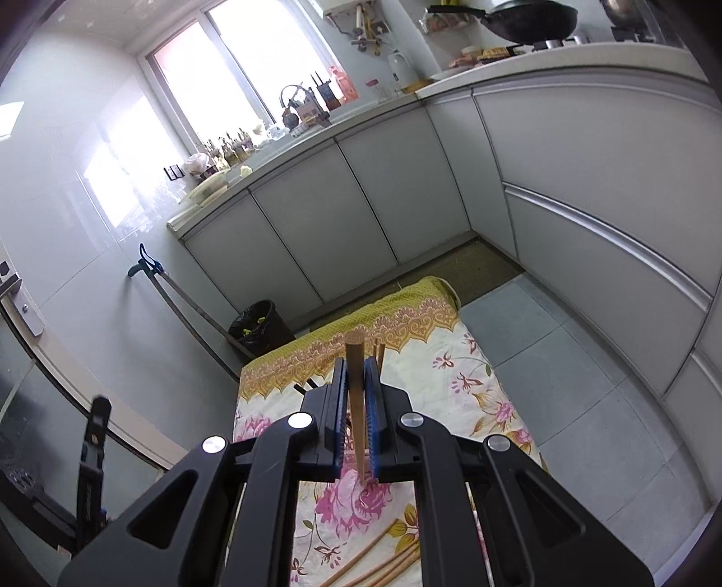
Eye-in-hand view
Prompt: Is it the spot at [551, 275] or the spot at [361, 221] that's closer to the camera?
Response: spot at [551, 275]

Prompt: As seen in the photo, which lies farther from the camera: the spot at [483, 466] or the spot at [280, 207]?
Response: spot at [280, 207]

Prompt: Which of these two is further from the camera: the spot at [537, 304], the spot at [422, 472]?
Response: spot at [537, 304]

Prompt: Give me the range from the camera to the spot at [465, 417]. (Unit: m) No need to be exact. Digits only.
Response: 0.40

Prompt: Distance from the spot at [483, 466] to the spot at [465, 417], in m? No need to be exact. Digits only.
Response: 0.39

